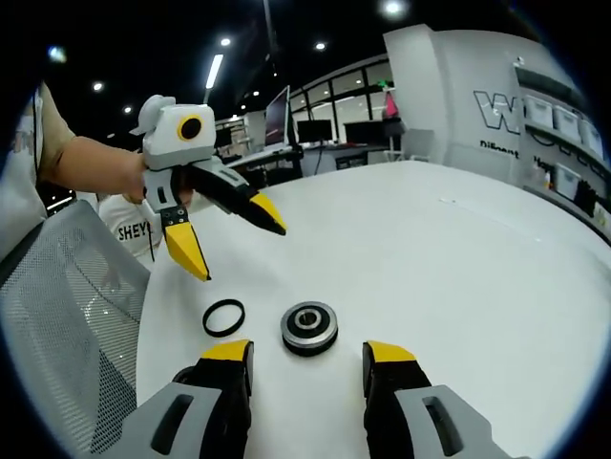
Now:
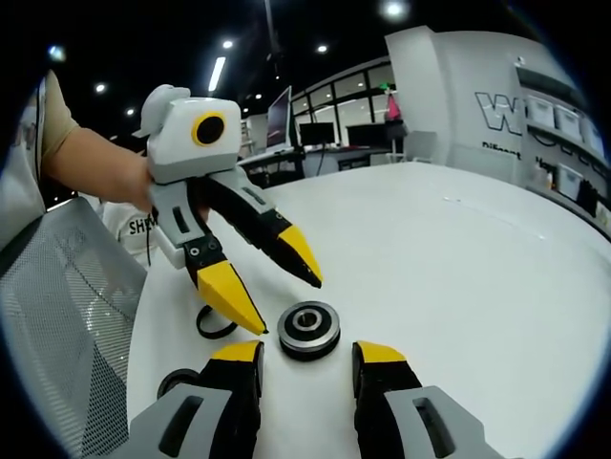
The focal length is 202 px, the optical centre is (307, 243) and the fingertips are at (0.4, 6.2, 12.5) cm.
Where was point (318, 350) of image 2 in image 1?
[317, 346]
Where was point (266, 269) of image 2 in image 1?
[267, 268]
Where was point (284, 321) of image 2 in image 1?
[286, 320]
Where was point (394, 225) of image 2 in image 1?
[390, 225]
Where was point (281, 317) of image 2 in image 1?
[283, 317]
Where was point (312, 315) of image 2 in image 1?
[312, 314]
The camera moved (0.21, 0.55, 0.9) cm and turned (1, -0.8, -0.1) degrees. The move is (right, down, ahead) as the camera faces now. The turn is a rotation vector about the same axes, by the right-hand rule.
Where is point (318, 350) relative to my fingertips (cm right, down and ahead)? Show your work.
Same point in image 1: (317, 346)
Lens distortion: small
With the camera's turn undone = (317, 346) rotated by (-1, 0.8, 0.1) degrees = (320, 351)
Disparity in x = 320 - 318 = 2 px, too small to triangulate
Depth ~ 11.3 cm
Right of the camera ~ 0.7 cm
Down from the camera ~ 6.7 cm
Offset = (right, down, depth) - fingertips = (0.7, 6.7, 11.3) - (0.4, 6.2, 12.5) = (0.3, 0.5, -1.2) cm
If I closed now, would that point be between the fingertips? yes
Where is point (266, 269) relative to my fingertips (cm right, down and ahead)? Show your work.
Same point in image 1: (267, 268)
Lens distortion: small
With the camera's turn undone = (267, 268) rotated by (-1, 0.8, 0.1) degrees = (270, 271)
Disparity in x = 270 - 266 = 4 px, too small to triangulate
Depth ~ 22.2 cm
Right of the camera = (x - centre x) * depth / focal length = (266 - 307) * 22.2 / 202 = -4.5 cm
Down from the camera = (y - centre y) * depth / focal length = (269 - 243) * 22.2 / 202 = 2.9 cm
Offset = (right, down, depth) - fingertips = (-4.5, 2.9, 22.2) - (0.4, 6.2, 12.5) = (-4.9, -3.3, 9.7) cm
If I closed now, would that point be between the fingertips? no
